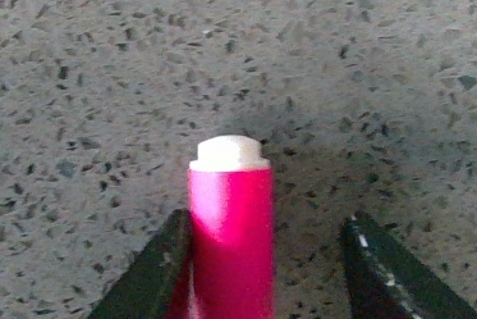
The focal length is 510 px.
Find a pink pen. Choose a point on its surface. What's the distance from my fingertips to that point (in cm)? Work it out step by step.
Where the fingertips would meet: at (255, 225), depth ≈ 10.0 cm
Pink pen: at (230, 176), depth ≈ 8.7 cm
Forward = object depth − fingertip depth = 8.7 − 10.0 = -1.3 cm
Right of the fingertips ≈ -0.5 cm
Down from the fingertips ≈ -1.2 cm
Distance = √(forward² + right² + down²) = √((-1.3)² + (-0.5)² + (-1.2)²) = 1.8 cm
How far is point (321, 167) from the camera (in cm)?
10.3
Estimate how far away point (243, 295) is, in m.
0.087
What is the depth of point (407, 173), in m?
0.102
